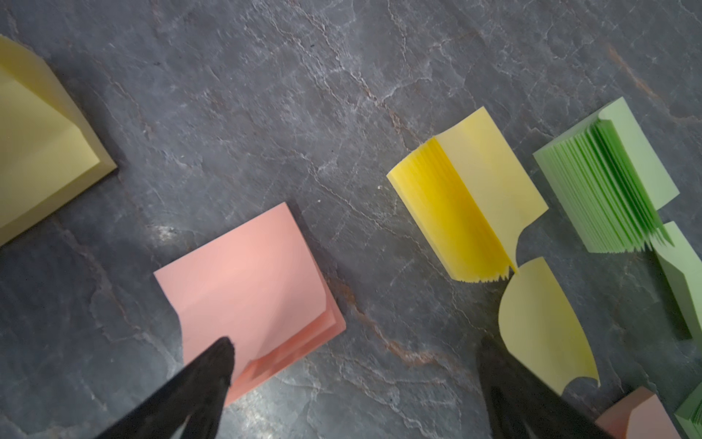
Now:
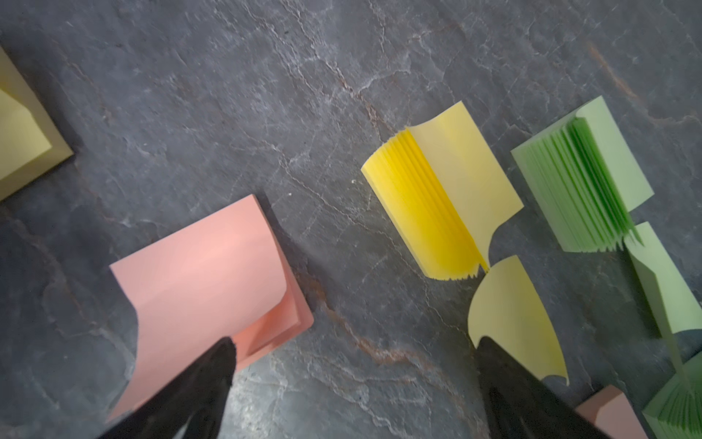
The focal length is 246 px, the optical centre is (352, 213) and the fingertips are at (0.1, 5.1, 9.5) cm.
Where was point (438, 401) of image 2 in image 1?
[468, 402]
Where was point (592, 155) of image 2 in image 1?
[618, 155]
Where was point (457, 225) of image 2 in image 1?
[484, 228]
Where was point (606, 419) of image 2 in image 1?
[637, 420]
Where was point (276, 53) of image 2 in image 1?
[303, 65]
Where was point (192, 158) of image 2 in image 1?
[226, 169]
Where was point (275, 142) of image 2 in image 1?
[304, 151]
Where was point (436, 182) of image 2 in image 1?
[462, 186]
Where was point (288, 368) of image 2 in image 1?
[321, 371]
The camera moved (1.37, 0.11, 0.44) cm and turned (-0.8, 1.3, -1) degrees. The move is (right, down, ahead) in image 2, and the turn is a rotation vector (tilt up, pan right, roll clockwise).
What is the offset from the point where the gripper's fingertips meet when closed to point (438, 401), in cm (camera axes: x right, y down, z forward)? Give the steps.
Same point in image 1: (468, 402)
Lens distortion: small
Without the rotation = (468, 402) rotated by (0.8, -1.3, 1) degrees = (457, 397)
Disparity in x = 457 − 438 = 19 px
Pixels from centre = 457 − 352 = 105 px
Depth = (focal length × move right − pixels from centre × move ahead) / disparity = (246 × 1.37 − 105 × 0.44) / 19 = (337.02 − 46.2) / 19 = 290.82 / 19 = 15.3 cm
Right of the camera ≈ 5.3 cm
Down from the camera ≈ 10.9 cm
From the fingertips = (right, down, depth) − fingertips = (5.3, 10.9, 15.3) − (0.1, 5.1, 9.5) = (5.2, 5.8, 5.8) cm
Is that point where the fingertips would close? no
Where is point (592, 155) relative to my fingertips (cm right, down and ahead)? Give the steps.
Same point in image 1: (618, 155)
Lens distortion: small
Without the rotation = (618, 155) rotated by (0.8, -1.3, 1) degrees = (608, 157)
Disparity in x = 608 − 592 = 16 px
Pixels from centre = 608 − 352 = 256 px
Depth = (focal length × move right − pixels from centre × move ahead) / disparity = (246 × 1.37 − 256 × 0.44) / 16 = (337.02 − 112.64) / 16 = 224.38 / 16 = 14.0 cm
Right of the camera ≈ 13.7 cm
Down from the camera ≈ -3.1 cm
From the fingertips = (right, down, depth) − fingertips = (13.7, -3.1, 14.0) − (0.1, 5.1, 9.5) = (13.6, -8.2, 4.5) cm
Is that point where the fingertips would close? no
